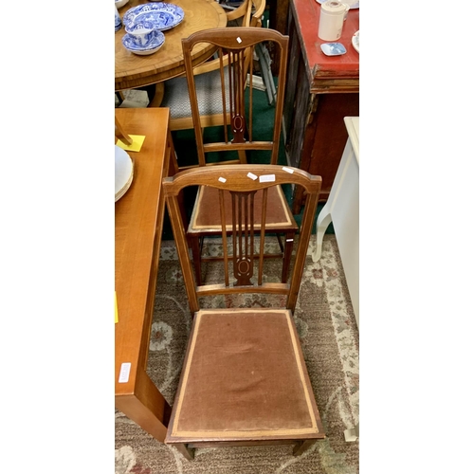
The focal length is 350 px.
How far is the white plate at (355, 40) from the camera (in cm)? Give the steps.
Opposite edges: (358, 30), (358, 53)
Actual size ≈ 8.8 cm
Apparent size = 53 - 30 = 23 px
Depth = focal length * actual size / apparent size = 350 * 8.8 / 23 = 133.9 cm
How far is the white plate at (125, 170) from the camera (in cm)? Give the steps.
Opposite edges: (116, 145), (116, 201)
Actual size ≈ 15.8 cm
Apparent size = 201 - 145 = 56 px
Depth = focal length * actual size / apparent size = 350 * 15.8 / 56 = 98.8 cm
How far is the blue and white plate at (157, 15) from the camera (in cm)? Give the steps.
Opposite edges: (124, 15), (184, 17)
Actual size ≈ 29.6 cm
Apparent size = sqrt((184 - 124)^2 + (17 - 15)^2) = 60 px
Depth = focal length * actual size / apparent size = 350 * 29.6 / 60 = 172.7 cm
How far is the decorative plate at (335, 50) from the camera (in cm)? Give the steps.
Opposite edges: (321, 50), (346, 48)
Actual size ≈ 9.6 cm
Apparent size = sqrt((346 - 321)^2 + (50 - 48)^2) = 25 px
Depth = focal length * actual size / apparent size = 350 * 9.6 / 25 = 134.4 cm
